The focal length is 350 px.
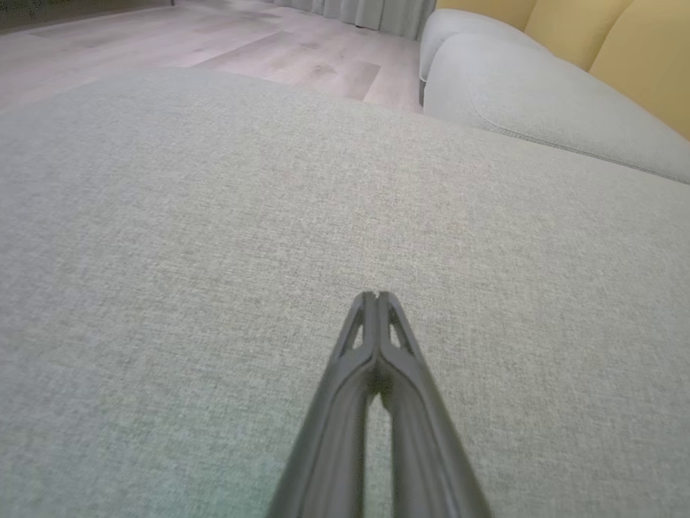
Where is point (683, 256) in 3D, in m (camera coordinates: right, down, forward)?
(0.239, -0.002, 0.223)

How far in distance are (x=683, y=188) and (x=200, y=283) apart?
0.479 meters

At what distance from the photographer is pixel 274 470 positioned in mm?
114

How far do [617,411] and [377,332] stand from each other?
5.12 inches

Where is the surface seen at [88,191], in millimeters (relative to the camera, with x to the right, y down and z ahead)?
(-137, -36, 197)

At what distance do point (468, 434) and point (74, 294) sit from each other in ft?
0.549

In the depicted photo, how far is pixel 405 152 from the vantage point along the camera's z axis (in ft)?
0.928

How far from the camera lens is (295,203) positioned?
20.9cm

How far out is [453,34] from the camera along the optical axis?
144.8cm

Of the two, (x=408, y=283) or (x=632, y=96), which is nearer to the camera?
(x=408, y=283)

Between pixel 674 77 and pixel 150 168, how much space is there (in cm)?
129.2

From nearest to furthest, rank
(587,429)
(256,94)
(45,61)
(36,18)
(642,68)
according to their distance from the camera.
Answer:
(587,429) < (256,94) < (642,68) < (45,61) < (36,18)

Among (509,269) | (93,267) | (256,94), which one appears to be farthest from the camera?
(256,94)

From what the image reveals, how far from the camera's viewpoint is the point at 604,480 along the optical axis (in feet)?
0.390

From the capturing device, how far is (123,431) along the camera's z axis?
4.63 inches

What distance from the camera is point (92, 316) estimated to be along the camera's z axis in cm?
14.4

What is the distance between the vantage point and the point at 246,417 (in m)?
0.124

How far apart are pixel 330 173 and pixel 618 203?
0.773 feet

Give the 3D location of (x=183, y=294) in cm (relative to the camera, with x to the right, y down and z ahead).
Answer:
(-6.9, 1.5, 15.5)

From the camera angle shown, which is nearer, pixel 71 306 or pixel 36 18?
pixel 71 306

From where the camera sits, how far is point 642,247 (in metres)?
0.224

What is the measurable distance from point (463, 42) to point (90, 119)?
4.080 feet

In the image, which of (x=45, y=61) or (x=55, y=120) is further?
(x=45, y=61)
